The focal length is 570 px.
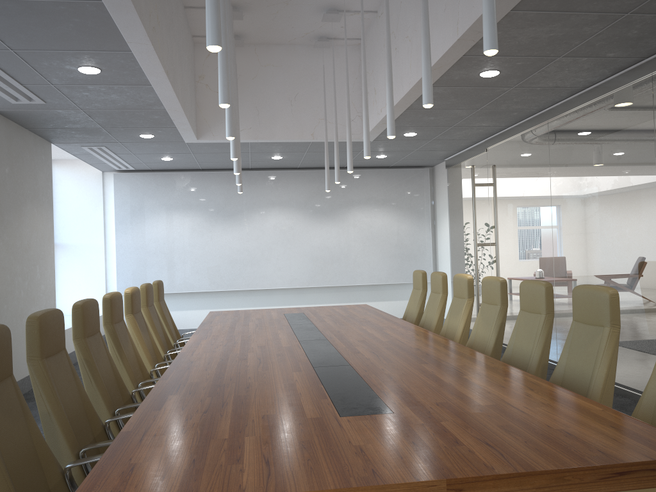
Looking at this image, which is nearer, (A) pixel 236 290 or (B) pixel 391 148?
(B) pixel 391 148

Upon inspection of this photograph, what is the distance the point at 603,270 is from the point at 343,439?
17.1 feet

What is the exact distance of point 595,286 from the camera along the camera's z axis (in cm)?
375

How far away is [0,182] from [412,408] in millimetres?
6145

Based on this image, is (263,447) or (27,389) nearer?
(263,447)

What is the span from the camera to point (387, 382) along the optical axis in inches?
133

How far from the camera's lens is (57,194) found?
37.7 feet

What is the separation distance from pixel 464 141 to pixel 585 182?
3.12 m

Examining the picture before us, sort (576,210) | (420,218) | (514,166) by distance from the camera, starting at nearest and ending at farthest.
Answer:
(576,210), (514,166), (420,218)

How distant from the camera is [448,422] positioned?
2572 mm

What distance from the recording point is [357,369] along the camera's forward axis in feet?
12.5

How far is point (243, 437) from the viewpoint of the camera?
246cm

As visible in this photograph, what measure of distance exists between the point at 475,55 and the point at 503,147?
3.85 metres

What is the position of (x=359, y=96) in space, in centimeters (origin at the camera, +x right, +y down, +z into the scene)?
(51, -240, 912)

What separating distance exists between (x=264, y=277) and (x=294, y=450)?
31.6 ft

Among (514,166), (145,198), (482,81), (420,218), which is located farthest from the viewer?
(420,218)

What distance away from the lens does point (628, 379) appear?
20.2 ft

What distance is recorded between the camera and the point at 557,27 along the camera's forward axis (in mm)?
4766

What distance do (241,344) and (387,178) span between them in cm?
782

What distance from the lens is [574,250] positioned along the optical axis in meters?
7.09

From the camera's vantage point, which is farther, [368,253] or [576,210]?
[368,253]

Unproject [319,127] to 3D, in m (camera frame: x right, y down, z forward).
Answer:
(-0.14, -1.89, 9.03)

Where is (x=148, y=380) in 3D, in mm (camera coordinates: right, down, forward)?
(-1469, 1107, 4662)
